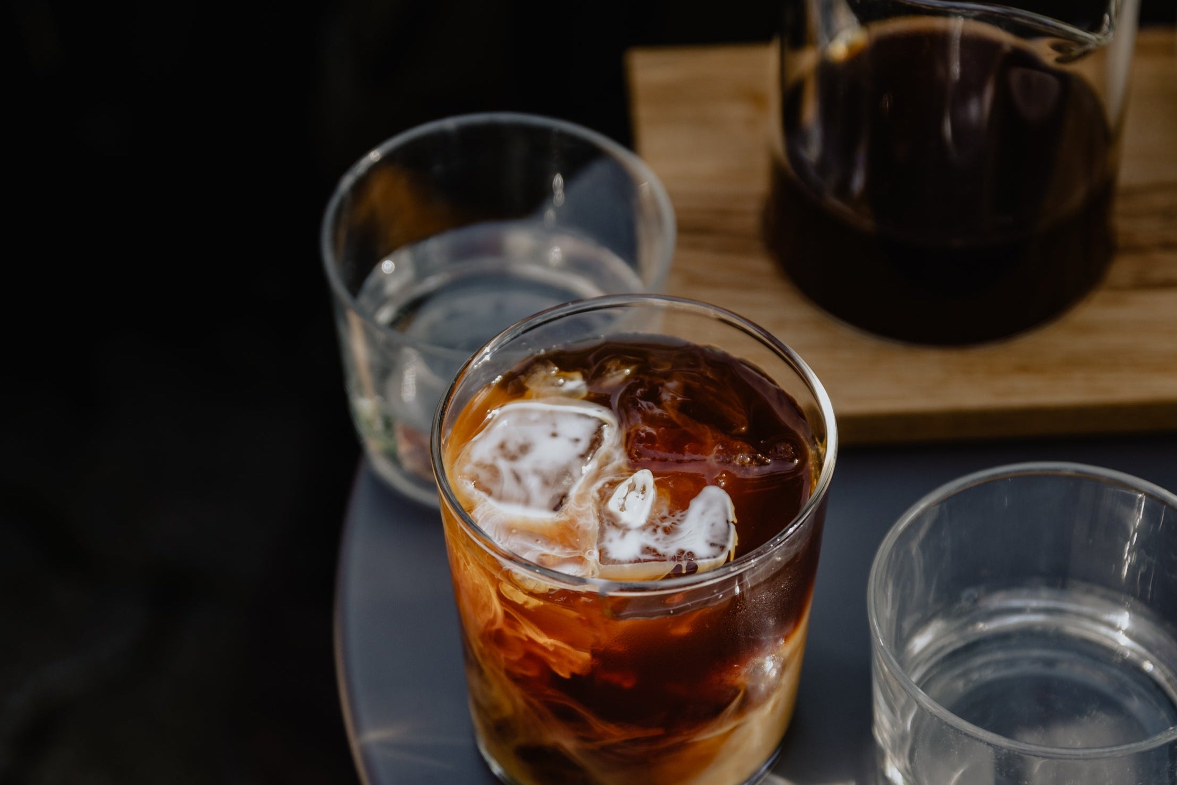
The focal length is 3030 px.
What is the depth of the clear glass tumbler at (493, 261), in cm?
85.0
